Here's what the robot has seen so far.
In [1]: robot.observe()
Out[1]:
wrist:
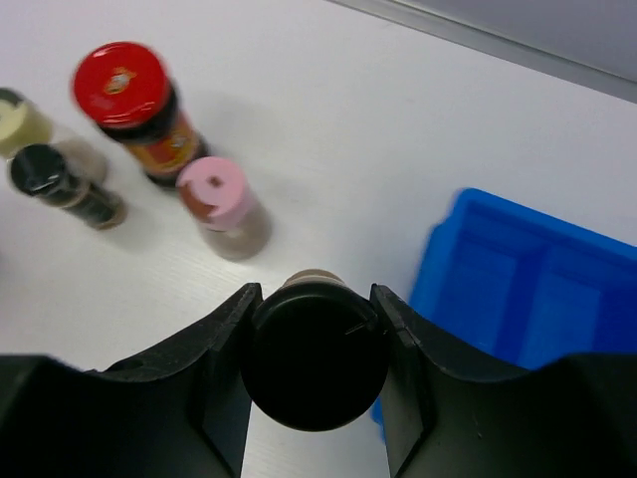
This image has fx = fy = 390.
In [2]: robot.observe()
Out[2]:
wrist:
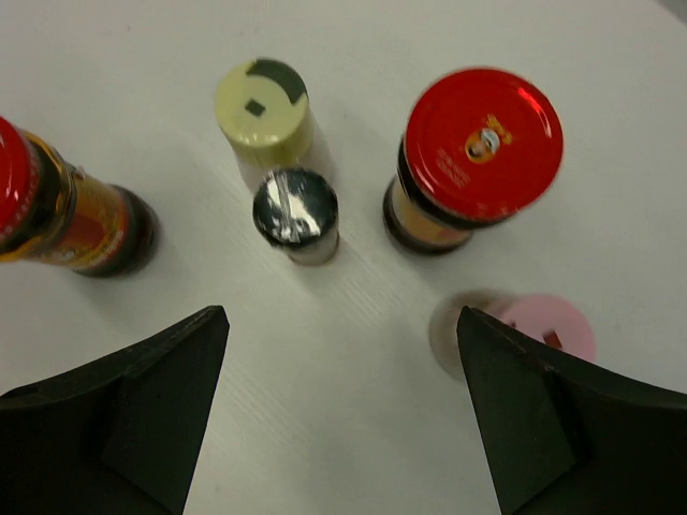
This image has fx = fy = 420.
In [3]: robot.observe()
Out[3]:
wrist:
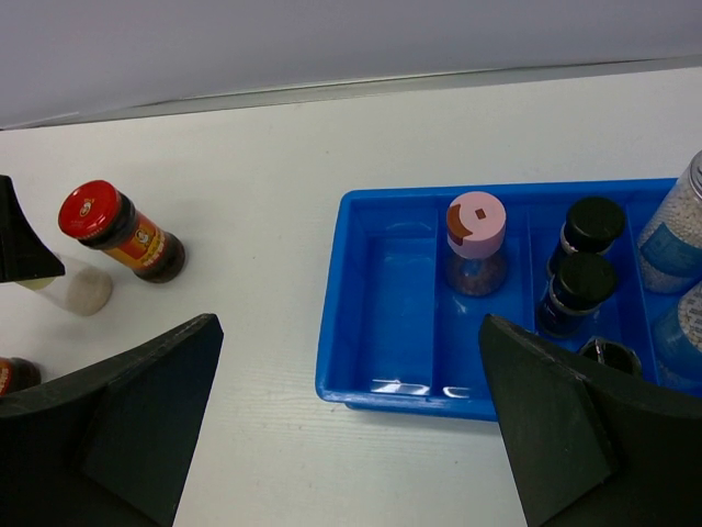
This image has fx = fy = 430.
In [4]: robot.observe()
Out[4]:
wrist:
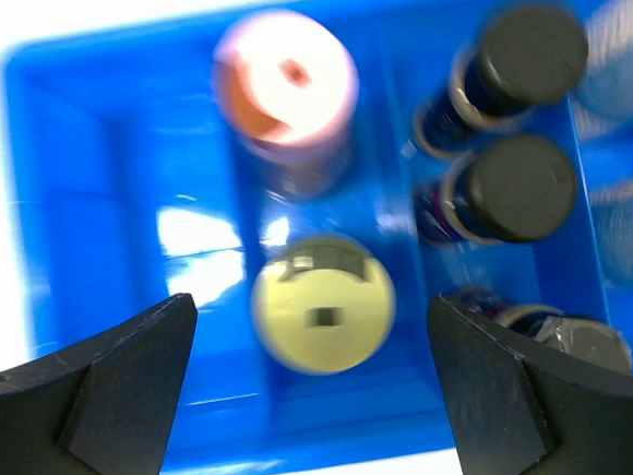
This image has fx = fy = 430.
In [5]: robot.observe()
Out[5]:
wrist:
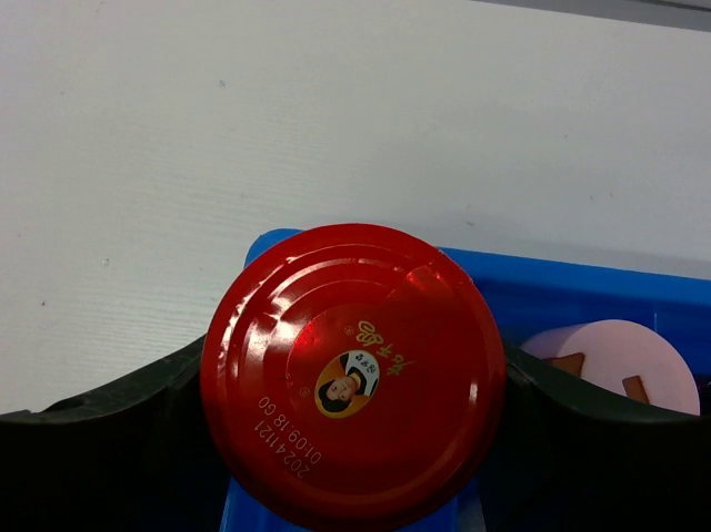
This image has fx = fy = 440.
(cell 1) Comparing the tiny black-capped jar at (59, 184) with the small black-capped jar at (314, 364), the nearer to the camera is the small black-capped jar.
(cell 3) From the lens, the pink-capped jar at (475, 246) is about 34.6 centimeters away.
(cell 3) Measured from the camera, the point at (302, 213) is 52.6 centimeters away.
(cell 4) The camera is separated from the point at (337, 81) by 14.9 centimeters.
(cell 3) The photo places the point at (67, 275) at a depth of 52.4 centimeters.
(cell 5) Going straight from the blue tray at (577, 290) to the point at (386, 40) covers 21.1 centimeters.
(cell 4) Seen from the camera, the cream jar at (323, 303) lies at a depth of 14.7 centimeters.
